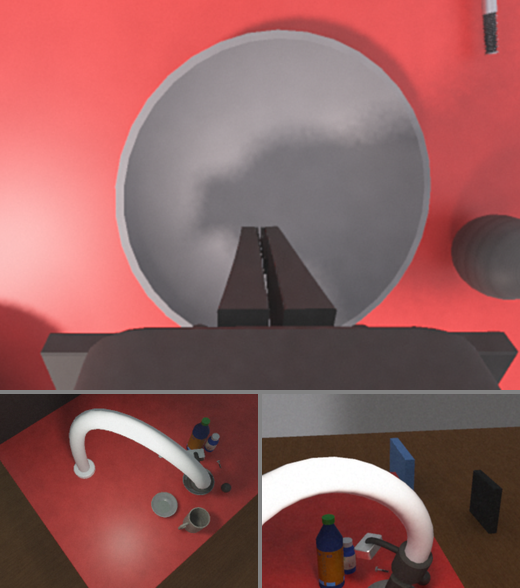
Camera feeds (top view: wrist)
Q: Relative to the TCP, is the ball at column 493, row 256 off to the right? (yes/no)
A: yes
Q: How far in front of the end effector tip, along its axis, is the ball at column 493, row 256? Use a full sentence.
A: The gripper's remaining advance to be level with the ball at column 493, row 256 is 1.6 cm.
